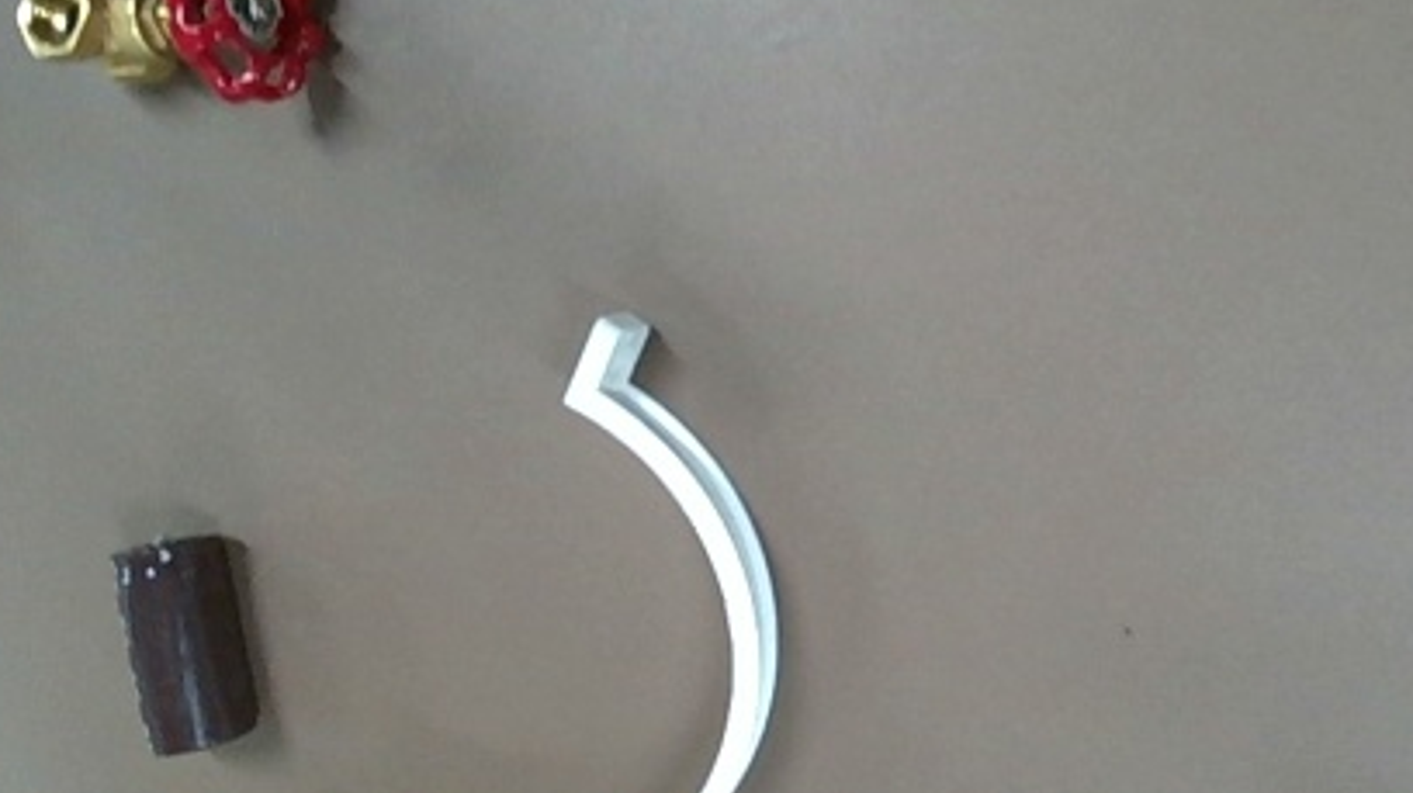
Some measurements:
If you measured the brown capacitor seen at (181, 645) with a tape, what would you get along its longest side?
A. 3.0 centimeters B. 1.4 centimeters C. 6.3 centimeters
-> C. 6.3 centimeters
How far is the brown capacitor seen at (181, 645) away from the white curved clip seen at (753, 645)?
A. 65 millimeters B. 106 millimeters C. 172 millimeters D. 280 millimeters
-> C. 172 millimeters
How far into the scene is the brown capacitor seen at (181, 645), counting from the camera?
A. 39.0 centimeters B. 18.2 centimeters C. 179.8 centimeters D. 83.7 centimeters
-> A. 39.0 centimeters
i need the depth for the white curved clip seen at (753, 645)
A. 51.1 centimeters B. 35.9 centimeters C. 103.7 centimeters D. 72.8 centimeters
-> B. 35.9 centimeters
